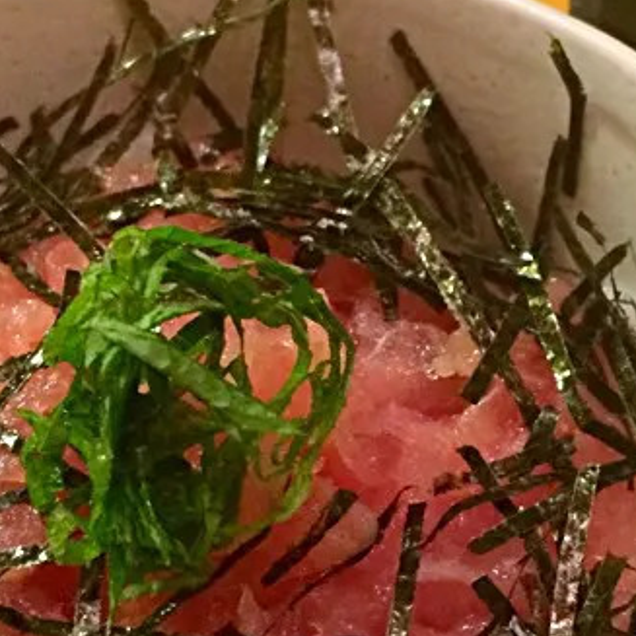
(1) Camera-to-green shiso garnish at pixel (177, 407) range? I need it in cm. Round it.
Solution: Approximately 23cm.
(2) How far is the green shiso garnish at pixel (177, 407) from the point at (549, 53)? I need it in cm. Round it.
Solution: It comes to 6cm.
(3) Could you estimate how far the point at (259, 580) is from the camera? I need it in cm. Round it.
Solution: The camera is 24cm from the point at (259, 580).
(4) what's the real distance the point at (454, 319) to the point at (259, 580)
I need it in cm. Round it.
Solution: They're about 4cm apart.
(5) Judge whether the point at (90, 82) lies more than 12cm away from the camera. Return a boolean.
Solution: true
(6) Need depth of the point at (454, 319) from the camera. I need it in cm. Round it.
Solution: Approximately 26cm.
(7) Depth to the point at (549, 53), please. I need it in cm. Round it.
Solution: 26cm, roughly.
